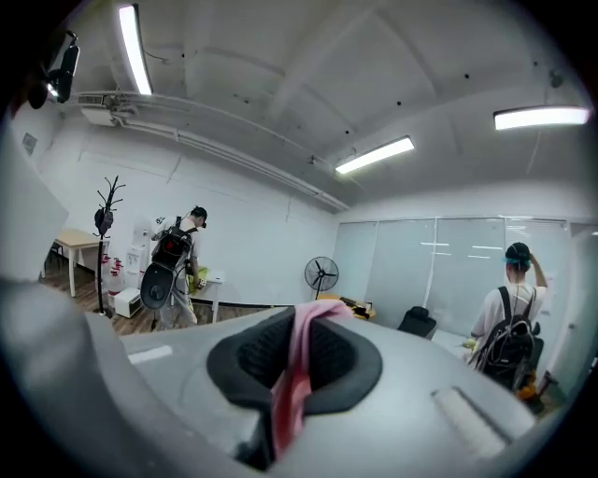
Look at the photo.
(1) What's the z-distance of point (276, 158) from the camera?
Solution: Roughly 299.8 cm.
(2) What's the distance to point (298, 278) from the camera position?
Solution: It's 345.1 cm away.
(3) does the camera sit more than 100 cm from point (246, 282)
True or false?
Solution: true
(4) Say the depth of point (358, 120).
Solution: 198.3 cm, roughly.
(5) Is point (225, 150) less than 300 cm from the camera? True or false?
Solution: true
